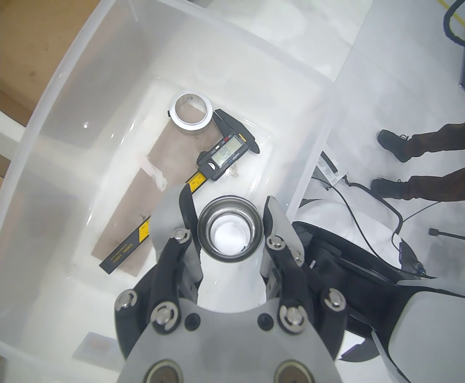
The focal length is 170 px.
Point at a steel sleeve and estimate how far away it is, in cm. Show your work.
Pixel: (209, 235)
Endpoints: (229, 195), (229, 262)
Size in pixels = 262 - 195 = 67 px
Physical size: about 4.4 cm
Depth = focal length * physical size / size in pixels = 170 * 4.4 / 67 = 11.2 cm
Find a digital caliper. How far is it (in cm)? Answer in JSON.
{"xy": [225, 150], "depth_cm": 20.5}
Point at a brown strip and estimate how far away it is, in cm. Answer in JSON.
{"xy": [145, 189], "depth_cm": 20.7}
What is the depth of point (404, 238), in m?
1.03
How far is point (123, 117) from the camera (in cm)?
18.9
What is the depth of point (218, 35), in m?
0.13
